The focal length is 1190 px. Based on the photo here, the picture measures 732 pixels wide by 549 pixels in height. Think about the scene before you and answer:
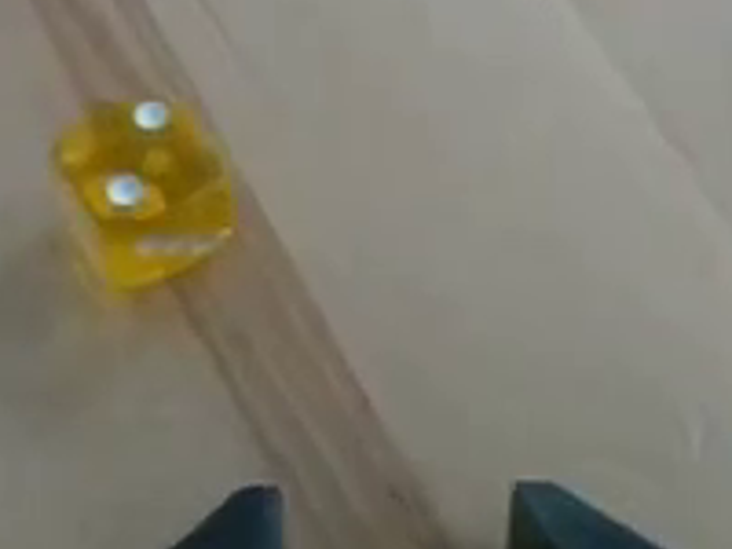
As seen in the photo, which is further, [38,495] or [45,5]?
[45,5]

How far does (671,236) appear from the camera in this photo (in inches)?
4.82

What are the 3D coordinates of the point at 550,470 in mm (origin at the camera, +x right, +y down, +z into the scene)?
(17, 18, 111)

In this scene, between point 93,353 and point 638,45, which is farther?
point 638,45

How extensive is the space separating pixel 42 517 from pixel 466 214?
0.051 metres

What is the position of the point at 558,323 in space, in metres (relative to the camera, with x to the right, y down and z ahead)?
(0.018, 0.005, 0.117)

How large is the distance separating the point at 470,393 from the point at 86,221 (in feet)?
0.131

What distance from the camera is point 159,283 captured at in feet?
0.374

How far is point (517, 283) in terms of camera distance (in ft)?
0.389

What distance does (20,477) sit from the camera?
0.105 meters

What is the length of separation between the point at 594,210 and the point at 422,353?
0.024m

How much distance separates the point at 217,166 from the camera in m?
0.116

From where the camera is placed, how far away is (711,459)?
11.3 centimetres

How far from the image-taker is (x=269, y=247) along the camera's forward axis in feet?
0.384

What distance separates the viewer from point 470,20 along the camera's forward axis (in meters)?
0.131

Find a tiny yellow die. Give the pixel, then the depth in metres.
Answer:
[137,188], 0.113 metres

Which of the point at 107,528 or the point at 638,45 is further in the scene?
the point at 638,45

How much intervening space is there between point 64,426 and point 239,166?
3.2cm
